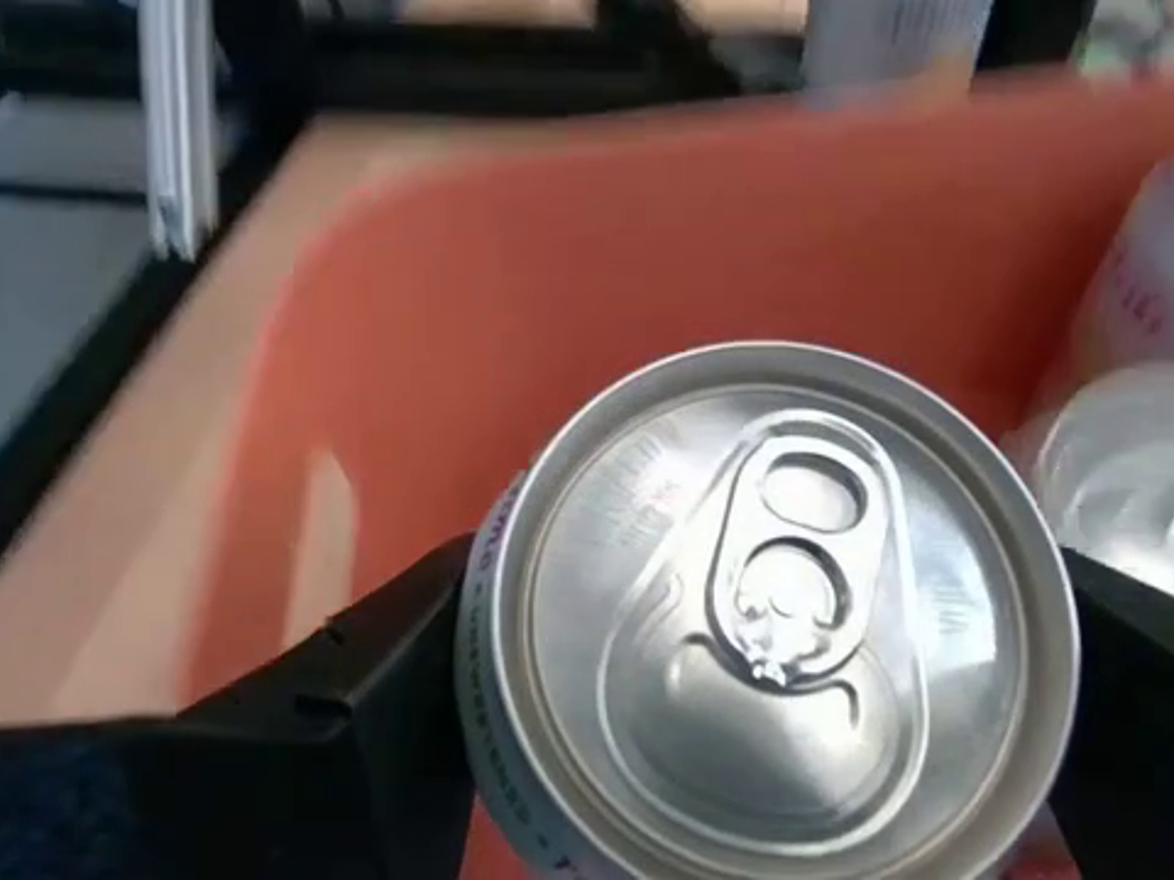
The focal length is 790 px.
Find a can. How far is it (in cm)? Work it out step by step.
Location: (769, 649)
Edge pixels: (463, 611), (1072, 611)
Apparent size = 1072 - 463 = 609 px
True size ≈ 6.2 cm
Distance from the camera = focal length · true size / apparent size = 790 · 6.2 / 609 = 8.0 cm
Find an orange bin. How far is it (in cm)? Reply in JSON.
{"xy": [889, 231], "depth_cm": 21.2}
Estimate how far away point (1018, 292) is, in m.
0.229
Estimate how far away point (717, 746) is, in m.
0.073
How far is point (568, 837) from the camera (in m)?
0.071
